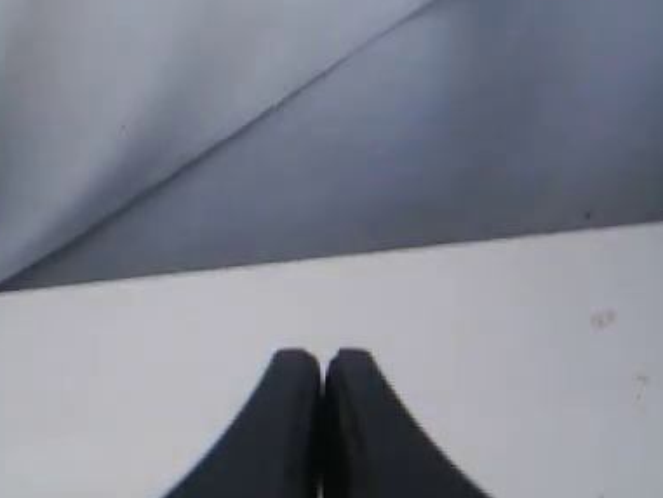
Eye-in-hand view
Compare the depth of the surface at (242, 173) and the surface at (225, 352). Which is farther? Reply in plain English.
Checking the surface at (242, 173) against the surface at (225, 352), the farther from the camera turns out to be the surface at (242, 173).
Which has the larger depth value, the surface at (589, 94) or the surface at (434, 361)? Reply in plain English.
Comparing the surface at (434, 361) and the surface at (589, 94), the more distant object is the surface at (589, 94).
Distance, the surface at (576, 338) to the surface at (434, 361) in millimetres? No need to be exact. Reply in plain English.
The surface at (576, 338) and the surface at (434, 361) sit about 89 mm from each other.
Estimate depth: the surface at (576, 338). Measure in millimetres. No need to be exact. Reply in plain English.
The depth of the surface at (576, 338) is 543 mm.
